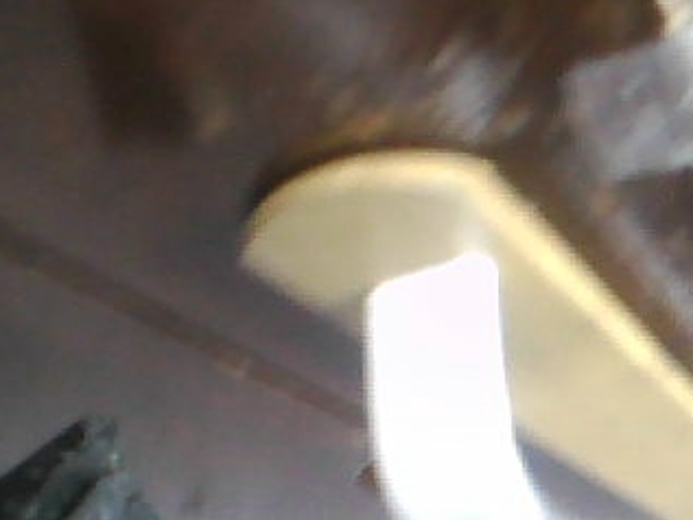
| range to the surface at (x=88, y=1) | 9.1cm |
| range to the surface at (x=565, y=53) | 9.5cm |
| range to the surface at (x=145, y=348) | 14.8cm |
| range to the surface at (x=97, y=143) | 10.8cm |
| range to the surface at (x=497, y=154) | 10.8cm |
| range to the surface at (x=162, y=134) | 10.6cm |
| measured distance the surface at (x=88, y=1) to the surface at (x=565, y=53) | 4.1cm |
